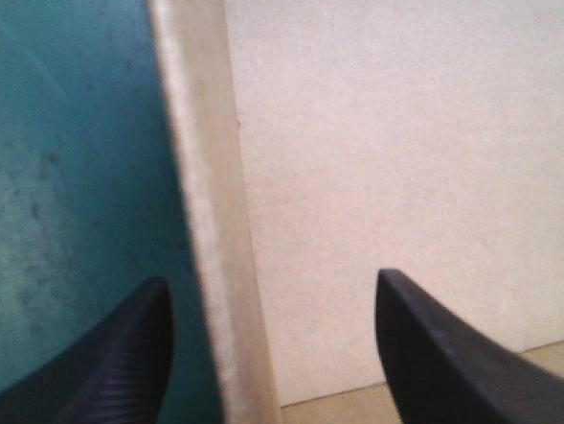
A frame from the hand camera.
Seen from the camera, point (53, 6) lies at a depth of 151 millimetres.
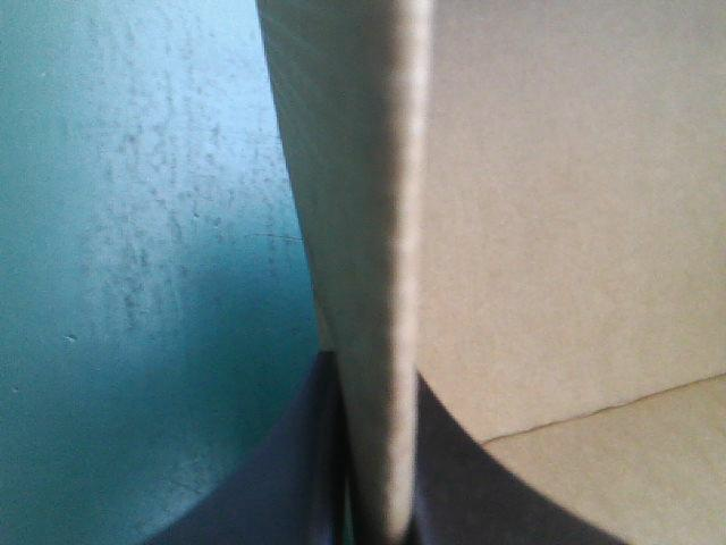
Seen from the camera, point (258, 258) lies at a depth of 284 millimetres.
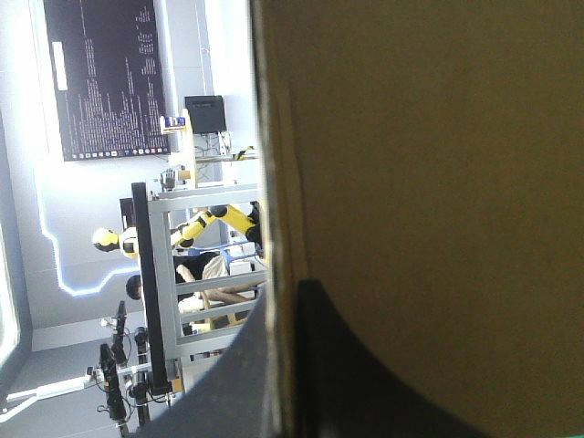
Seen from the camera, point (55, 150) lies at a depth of 4526 millimetres.
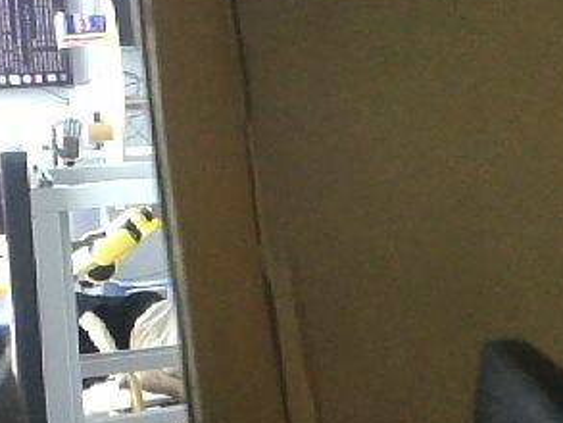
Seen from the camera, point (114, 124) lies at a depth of 3418 millimetres.
